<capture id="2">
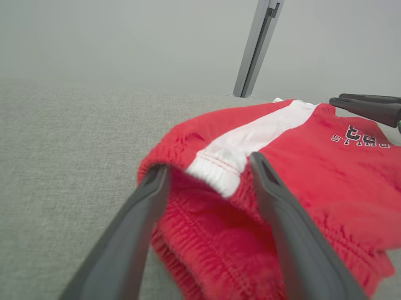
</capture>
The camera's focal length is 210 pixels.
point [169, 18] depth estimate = 0.499 m
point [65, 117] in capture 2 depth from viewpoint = 0.228 m
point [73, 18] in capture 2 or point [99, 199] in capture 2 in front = point [99, 199] in capture 2
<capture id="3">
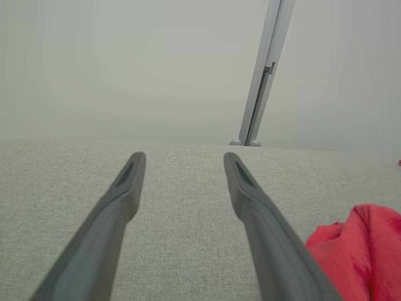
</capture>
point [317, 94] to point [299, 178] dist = 0.467 m
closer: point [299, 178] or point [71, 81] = point [299, 178]
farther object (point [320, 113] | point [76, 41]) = point [320, 113]
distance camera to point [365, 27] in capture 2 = 0.540 m
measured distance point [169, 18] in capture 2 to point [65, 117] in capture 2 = 0.404 m
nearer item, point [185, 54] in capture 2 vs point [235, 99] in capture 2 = point [235, 99] in capture 2
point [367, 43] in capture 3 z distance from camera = 0.603 m
